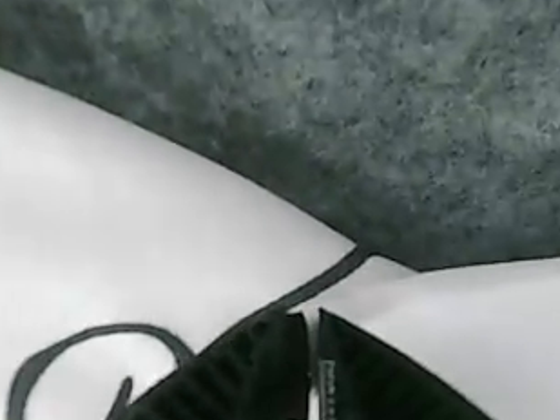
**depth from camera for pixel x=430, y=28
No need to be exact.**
12 cm

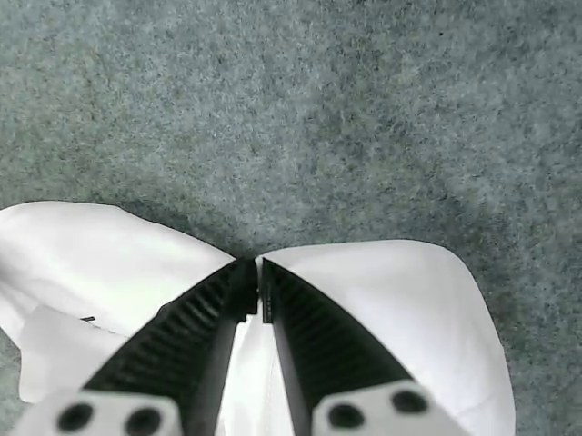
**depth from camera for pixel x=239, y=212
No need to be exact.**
21 cm

